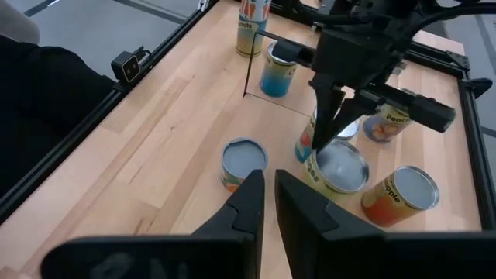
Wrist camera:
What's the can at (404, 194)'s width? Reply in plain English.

Roughly 2.6 inches.

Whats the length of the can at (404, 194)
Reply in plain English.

Around 4.5 inches, longest side.

